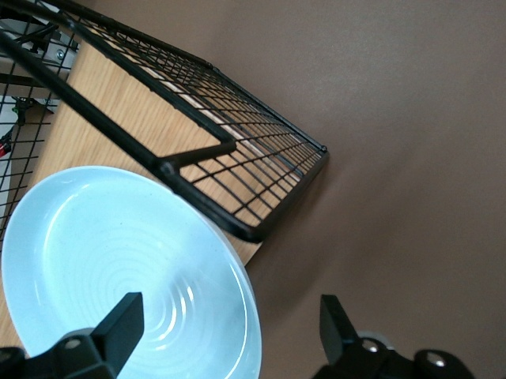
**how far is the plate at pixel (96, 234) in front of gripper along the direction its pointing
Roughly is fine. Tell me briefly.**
Still 39 millimeters.

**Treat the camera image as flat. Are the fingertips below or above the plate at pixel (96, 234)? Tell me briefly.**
In the camera image, the fingertips are below the plate at pixel (96, 234).

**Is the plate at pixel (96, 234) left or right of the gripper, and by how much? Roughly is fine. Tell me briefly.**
Probably 92 millimeters left.

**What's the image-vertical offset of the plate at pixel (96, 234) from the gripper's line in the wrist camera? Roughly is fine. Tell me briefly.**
27 millimeters up.

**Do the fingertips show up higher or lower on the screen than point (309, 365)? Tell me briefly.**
In the shot, the fingertips appear higher than point (309, 365).

